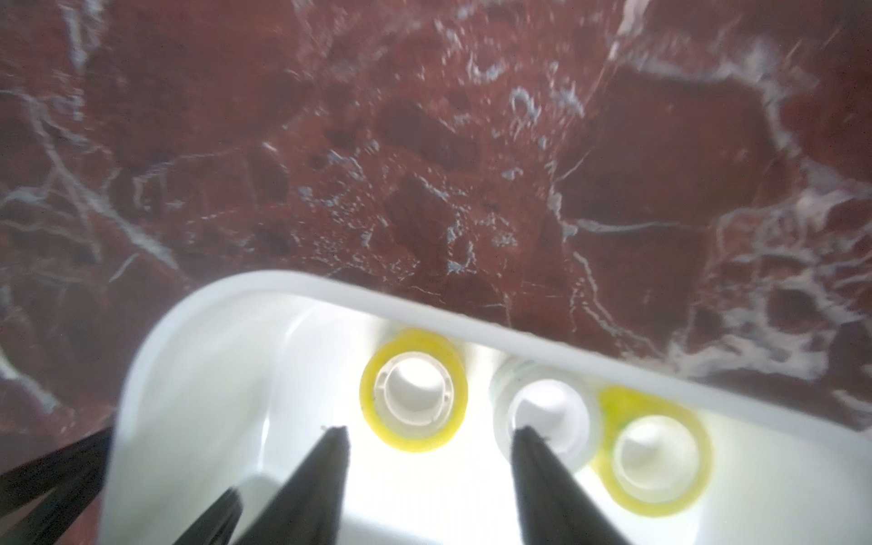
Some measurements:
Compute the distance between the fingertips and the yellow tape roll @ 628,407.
9.4cm
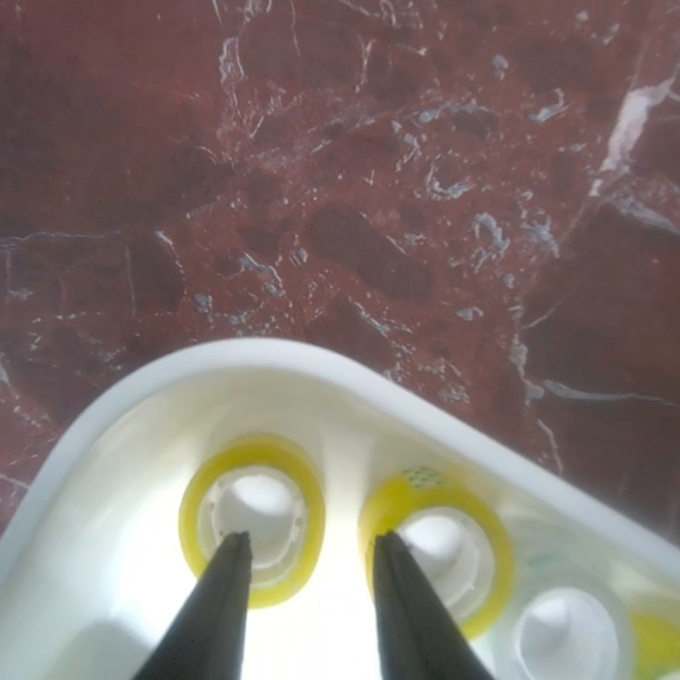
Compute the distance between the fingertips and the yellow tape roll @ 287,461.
3.7cm
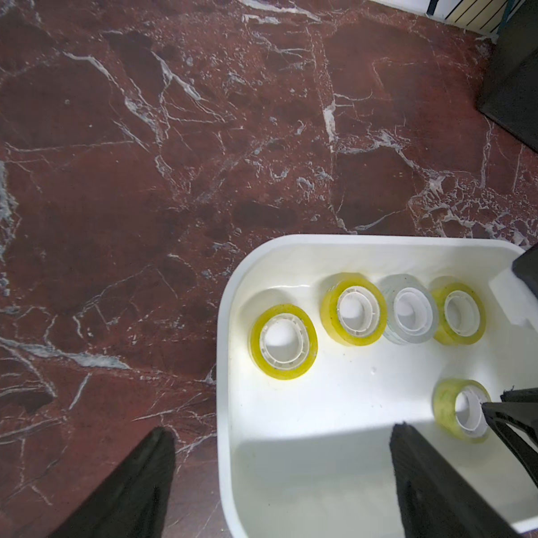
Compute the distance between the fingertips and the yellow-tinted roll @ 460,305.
22.8cm
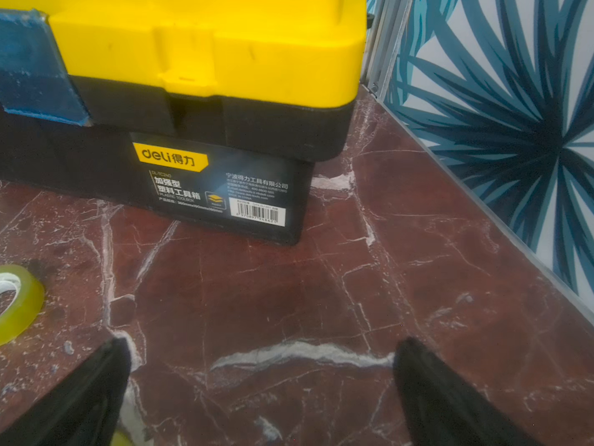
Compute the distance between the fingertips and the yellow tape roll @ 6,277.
21.3cm
